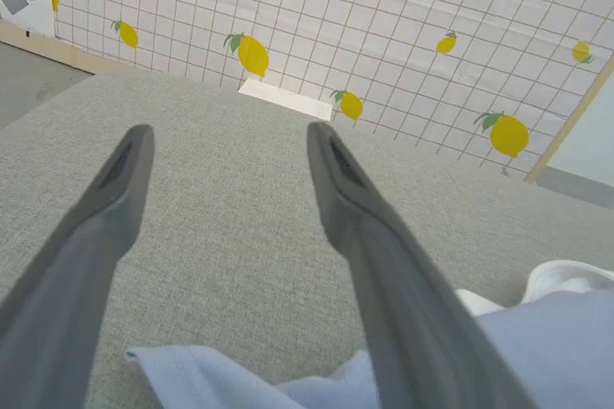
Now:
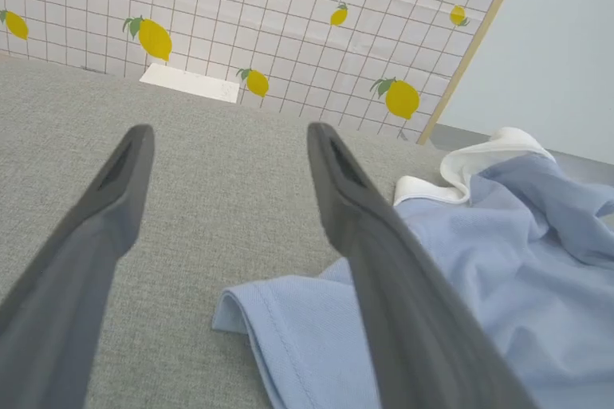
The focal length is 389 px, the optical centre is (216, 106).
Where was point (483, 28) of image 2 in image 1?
[609, 67]
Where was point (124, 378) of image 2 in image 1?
[282, 361]
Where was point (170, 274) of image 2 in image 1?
[311, 278]
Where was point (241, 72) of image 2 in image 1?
[335, 93]
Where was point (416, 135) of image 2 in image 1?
[521, 176]
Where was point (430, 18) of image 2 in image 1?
[549, 53]
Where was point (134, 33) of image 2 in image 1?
[234, 49]
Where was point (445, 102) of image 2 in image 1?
[558, 143]
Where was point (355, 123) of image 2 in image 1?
[453, 156]
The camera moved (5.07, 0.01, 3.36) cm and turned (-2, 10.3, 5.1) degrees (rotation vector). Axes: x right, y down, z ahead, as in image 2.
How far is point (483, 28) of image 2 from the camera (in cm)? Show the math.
In image 1: (609, 67)
Lens distortion: too large to triangulate
Estimated depth: about 79.8 cm
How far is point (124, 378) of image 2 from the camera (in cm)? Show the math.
In image 1: (282, 361)
Lens distortion: too large to triangulate
Estimated depth: about 17.0 cm
